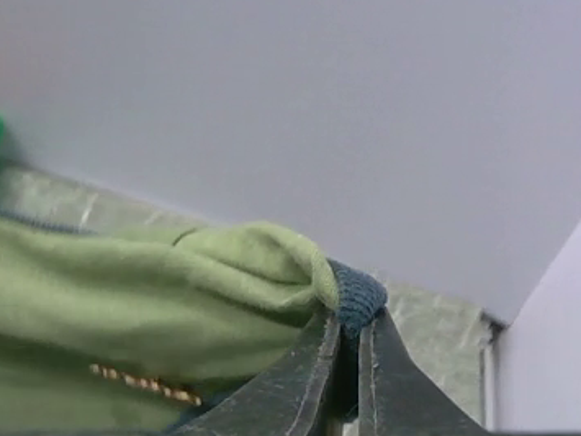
Q: Give the 3D distance separating pixel (x=282, y=181) and pixel (x=503, y=343). [mm] No need to be exact. Answer in a sentence.
A: It comes to 395mm.
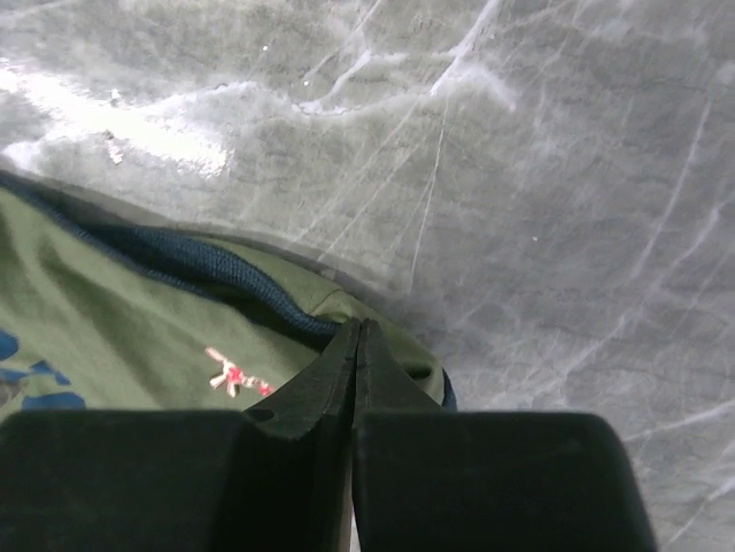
Q: Give the 3D distance separating pixel (x=168, y=222) and pixel (x=339, y=531). [mm] No need to be exact. Answer in a sentence.
A: It comes to 112mm.
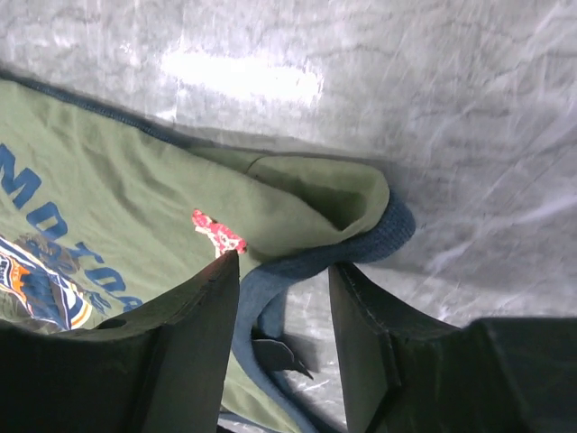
Q: Give the 3D distance separating pixel (x=297, y=92) and pixel (x=297, y=217). [mm] No need to be exact. Answer in a sentence.
A: It comes to 45mm.
